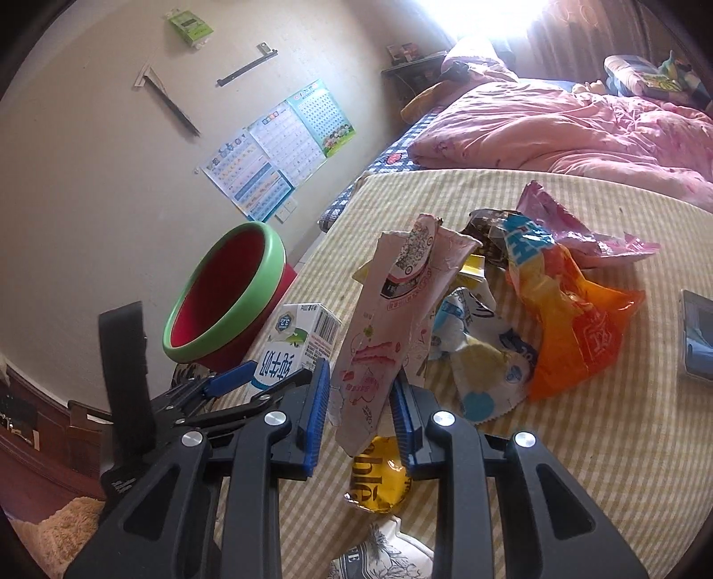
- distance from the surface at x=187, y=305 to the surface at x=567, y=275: 52cm.
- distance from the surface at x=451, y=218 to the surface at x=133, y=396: 31cm.
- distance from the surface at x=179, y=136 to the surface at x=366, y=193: 147cm.
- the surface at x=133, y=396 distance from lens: 10cm.
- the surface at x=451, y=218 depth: 27cm.
